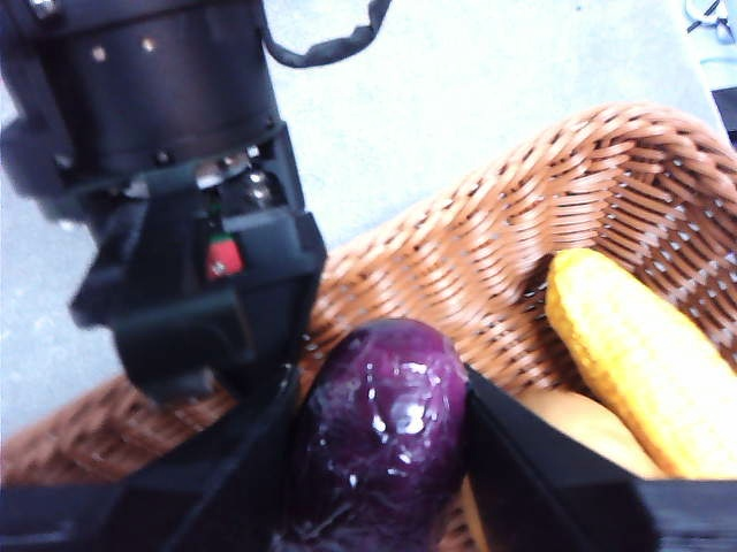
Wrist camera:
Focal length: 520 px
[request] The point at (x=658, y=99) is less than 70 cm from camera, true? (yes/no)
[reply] yes
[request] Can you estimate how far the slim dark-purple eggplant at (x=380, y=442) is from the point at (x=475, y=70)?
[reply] 27.3 cm
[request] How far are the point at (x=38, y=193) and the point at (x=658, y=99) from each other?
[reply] 29.5 cm
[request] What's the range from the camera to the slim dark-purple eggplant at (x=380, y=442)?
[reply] 9.8 cm
